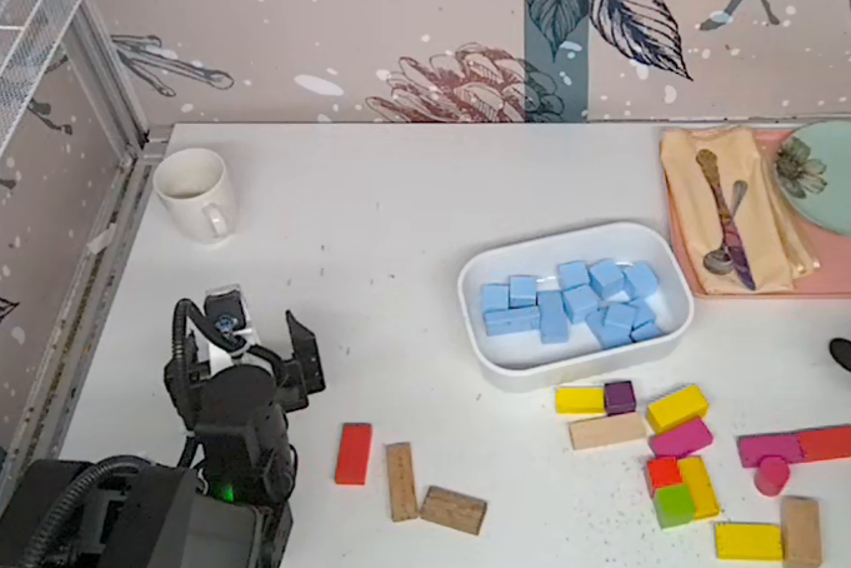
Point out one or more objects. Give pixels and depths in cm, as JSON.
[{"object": "wooden block", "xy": [801, 516], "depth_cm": 86.6}, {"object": "green block", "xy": [675, 502], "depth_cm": 87.9}, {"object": "red block", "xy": [824, 442], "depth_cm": 92.9}]
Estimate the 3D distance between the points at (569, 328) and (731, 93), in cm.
42.1
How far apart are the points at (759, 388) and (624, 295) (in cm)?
18.0
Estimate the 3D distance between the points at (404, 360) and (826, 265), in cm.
50.0
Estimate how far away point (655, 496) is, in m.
0.89
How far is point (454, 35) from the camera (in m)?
1.17
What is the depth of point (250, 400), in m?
0.71
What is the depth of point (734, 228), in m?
1.11
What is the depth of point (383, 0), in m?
1.13
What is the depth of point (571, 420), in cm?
95.8
